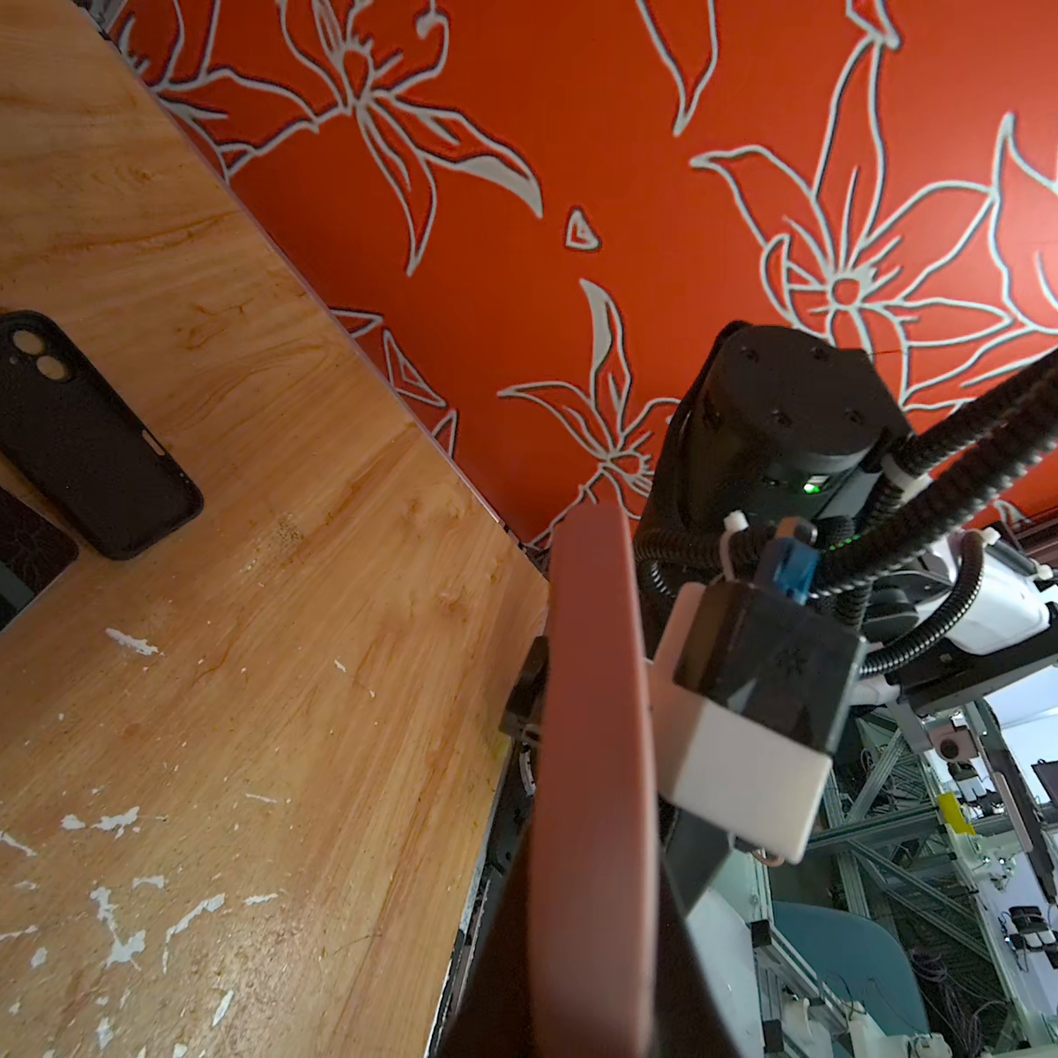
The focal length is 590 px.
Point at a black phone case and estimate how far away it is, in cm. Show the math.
Location: (63, 428)
Opposite edges: (16, 467), (105, 380)
Apparent size = sqrt((105 - 16)**2 + (467 - 380)**2) = 124 px
True size ~ 7.8 cm
Depth = focal length * true size / apparent size = 590 * 7.8 / 124 = 37.1 cm
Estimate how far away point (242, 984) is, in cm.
31.9
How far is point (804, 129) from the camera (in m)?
0.557
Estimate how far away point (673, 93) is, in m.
0.559
